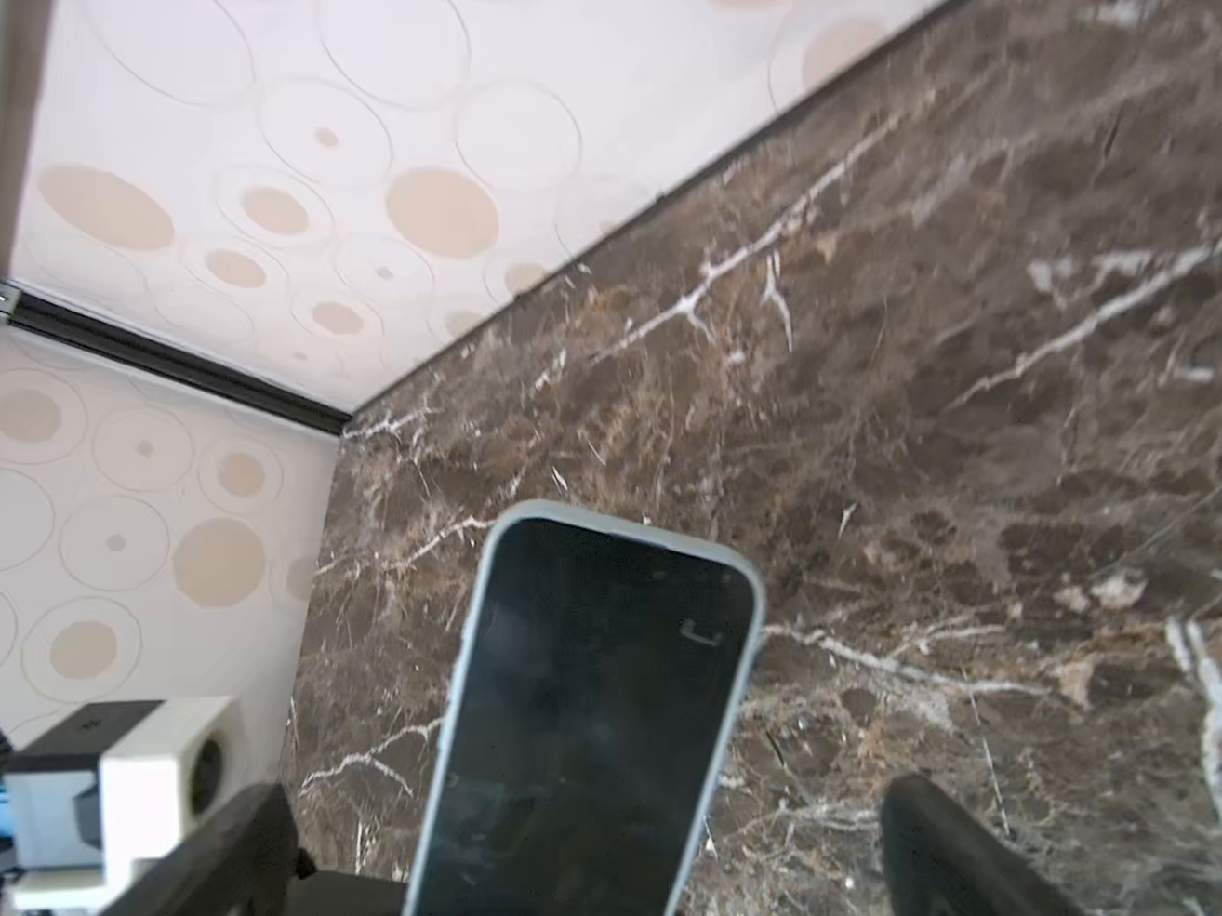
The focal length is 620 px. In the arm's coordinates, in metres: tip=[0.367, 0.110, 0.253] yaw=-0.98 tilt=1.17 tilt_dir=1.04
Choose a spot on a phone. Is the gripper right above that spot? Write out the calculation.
Phone: at (592, 754)
Where the gripper would land: (1014, 821)
Offset right in the picture ≈ -0.050 m
Offset up in the picture ≈ 0.015 m
Picture right, in the arm's axes = (cos(yaw), sin(yaw)) = (cos(-0.98), sin(-0.98)) = (0.557, -0.830)
Picture up, in the arm's axes = (-sin(yaw), cos(yaw)) = (0.830, 0.557)
Move = offset right · picture right + offset up · picture up = -0.050 · (0.557, -0.830) + 0.015 · (0.830, 0.557) = (-0.015, 0.050) m
Goal = tip + move = (0.367, 0.110) + (-0.015, 0.050) = (0.352, 0.160) m
Length of the move = √((-0.015)² + 0.050²) = 0.052 m
Lined up (within 0.02 m)? 0.052 ≥ 0.02, so no
